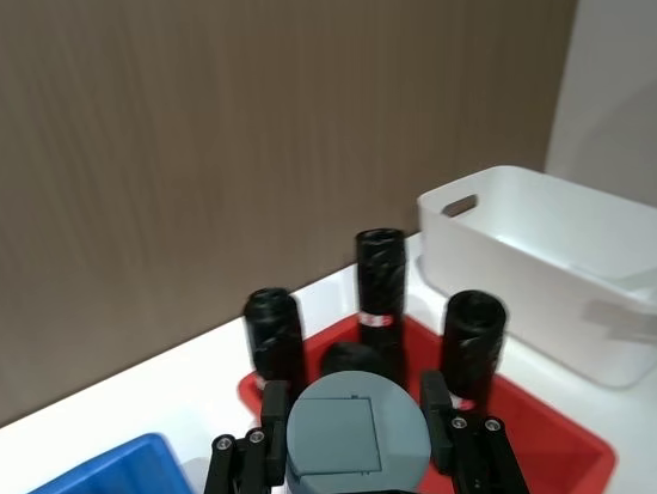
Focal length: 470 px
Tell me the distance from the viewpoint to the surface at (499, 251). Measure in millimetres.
~491 millimetres

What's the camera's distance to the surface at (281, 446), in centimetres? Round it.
~16 centimetres

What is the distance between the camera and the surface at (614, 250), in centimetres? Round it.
~58 centimetres

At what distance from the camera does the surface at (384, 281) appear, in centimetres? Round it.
~40 centimetres

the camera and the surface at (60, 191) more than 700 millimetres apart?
no

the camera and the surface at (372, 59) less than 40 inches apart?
yes

